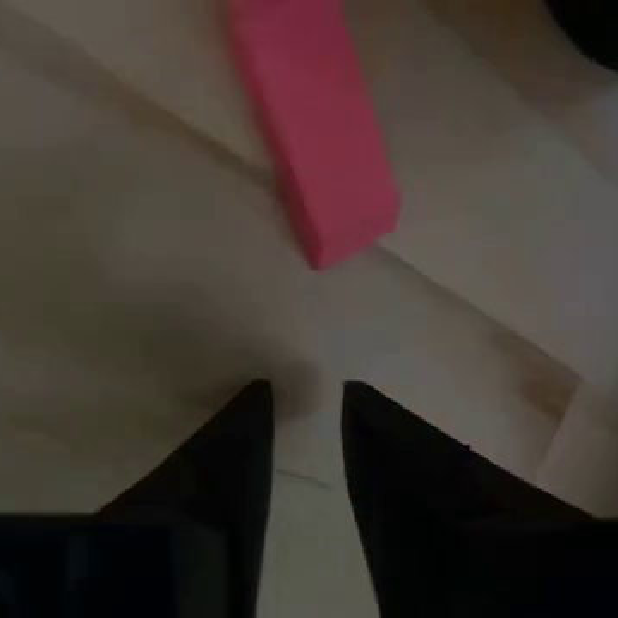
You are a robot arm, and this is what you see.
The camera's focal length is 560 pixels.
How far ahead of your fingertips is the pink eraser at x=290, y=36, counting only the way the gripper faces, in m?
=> Approx. 0.011 m.
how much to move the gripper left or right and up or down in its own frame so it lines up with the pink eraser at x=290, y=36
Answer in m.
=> 0.006 m to the left / 0.068 m up.
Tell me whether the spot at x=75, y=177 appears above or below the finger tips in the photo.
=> Above.
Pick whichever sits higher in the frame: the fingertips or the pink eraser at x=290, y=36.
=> The pink eraser at x=290, y=36.
